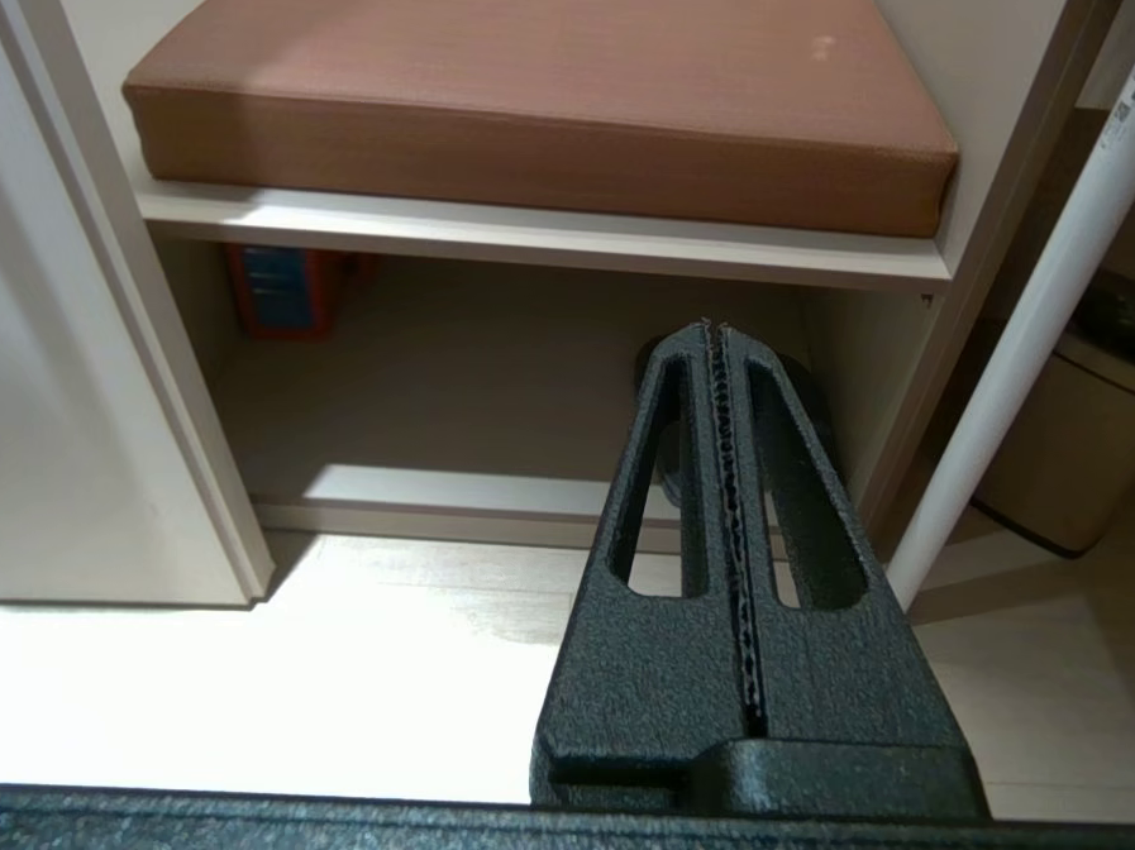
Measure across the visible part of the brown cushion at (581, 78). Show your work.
Actual span ≈ 65.7 cm
Endpoints: (156, 46), (933, 106)
Apparent span = √((933 - 156)² + (106 - 46)²) = 779 px
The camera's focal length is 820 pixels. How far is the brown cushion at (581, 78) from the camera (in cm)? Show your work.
Depth = focal length · actual span / apparent span = 820 · 65.7 / 779 = 69.2 cm
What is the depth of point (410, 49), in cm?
70.0
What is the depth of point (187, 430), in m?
0.71
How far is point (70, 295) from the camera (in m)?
0.60
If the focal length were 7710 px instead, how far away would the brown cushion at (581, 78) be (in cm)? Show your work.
Depth = focal length · actual span / apparent span = 7710 · 65.7 / 779 = 650.3 cm
